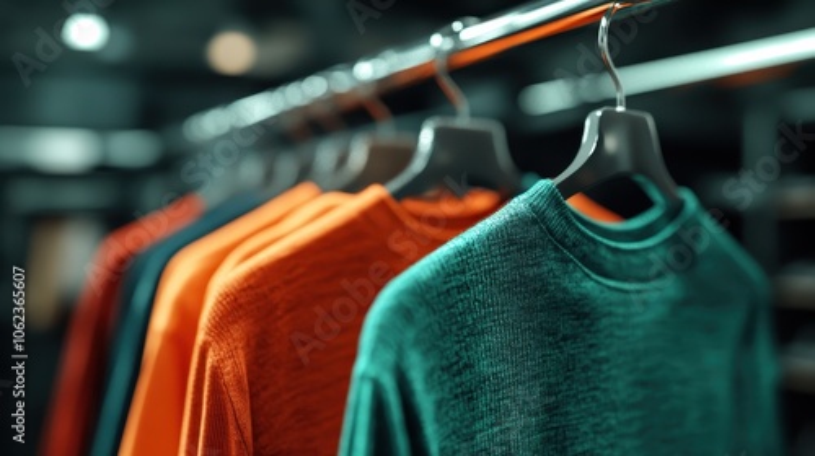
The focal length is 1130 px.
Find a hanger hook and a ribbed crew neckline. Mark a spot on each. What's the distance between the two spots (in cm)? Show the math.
Hanger hook: at (442, 64), depth ≈ 110.6 cm
Ribbed crew neckline: at (618, 240), depth ≈ 100.5 cm
Gap across the image ≈ 23.0 cm
Depth gap = 110.6 - 100.5 = 10.1 cm
Distance = √(gap across the image² + depth gap²) = √(23.0² + 10.1²) = 25.1 cm
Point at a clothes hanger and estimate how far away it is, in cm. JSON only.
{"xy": [457, 142], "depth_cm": 110.0}
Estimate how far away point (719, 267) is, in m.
1.083
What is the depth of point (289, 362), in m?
1.021
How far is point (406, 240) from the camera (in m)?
1.084
